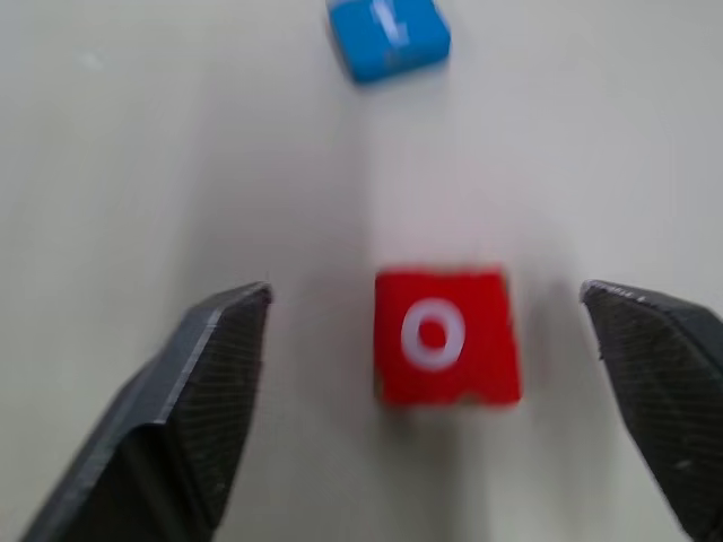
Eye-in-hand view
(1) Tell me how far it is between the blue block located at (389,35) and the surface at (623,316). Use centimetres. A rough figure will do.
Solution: My estimate is 10 cm.
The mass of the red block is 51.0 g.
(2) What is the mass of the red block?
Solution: 51.0 g
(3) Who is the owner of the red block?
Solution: The owner of the red block cannot be determined from the photo.
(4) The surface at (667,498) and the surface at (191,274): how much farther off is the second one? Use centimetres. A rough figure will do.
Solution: Approximately 5 cm.
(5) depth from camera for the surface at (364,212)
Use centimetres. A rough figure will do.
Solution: It's roughly 12 cm from the lens.
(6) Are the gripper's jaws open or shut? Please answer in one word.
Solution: Open
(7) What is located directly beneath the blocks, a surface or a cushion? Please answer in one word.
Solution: Surface
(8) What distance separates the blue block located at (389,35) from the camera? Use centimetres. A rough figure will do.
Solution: Around 14 cm.
